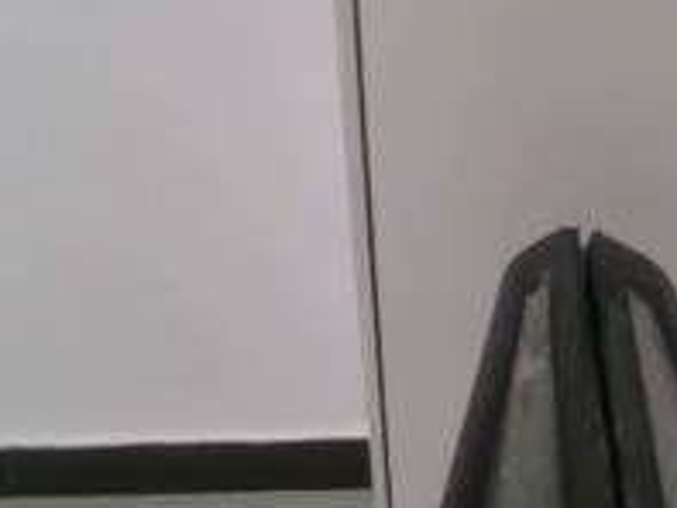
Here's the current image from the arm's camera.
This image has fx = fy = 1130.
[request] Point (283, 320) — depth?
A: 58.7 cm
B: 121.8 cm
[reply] B
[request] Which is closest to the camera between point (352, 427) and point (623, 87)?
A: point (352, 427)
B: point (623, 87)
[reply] B
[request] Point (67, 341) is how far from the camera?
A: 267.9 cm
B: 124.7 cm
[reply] B
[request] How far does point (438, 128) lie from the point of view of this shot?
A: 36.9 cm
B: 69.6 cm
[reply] B
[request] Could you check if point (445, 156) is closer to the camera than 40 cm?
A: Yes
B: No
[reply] B
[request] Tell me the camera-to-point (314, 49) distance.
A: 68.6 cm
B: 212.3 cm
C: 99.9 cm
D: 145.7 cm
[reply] C
